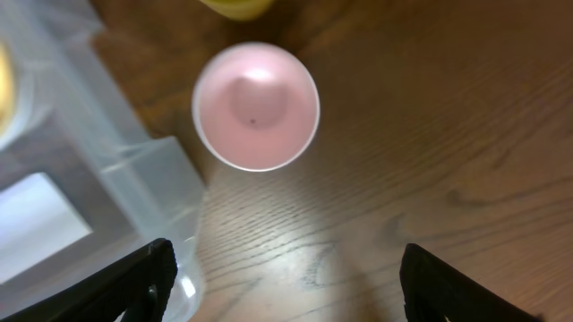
Which way should a virtual pan shift the view, left or right, so that the container at (102, 189) drifts toward the centre? left
Would shoving the container at (102, 189) leftward bring it closer to the middle of the picture? no
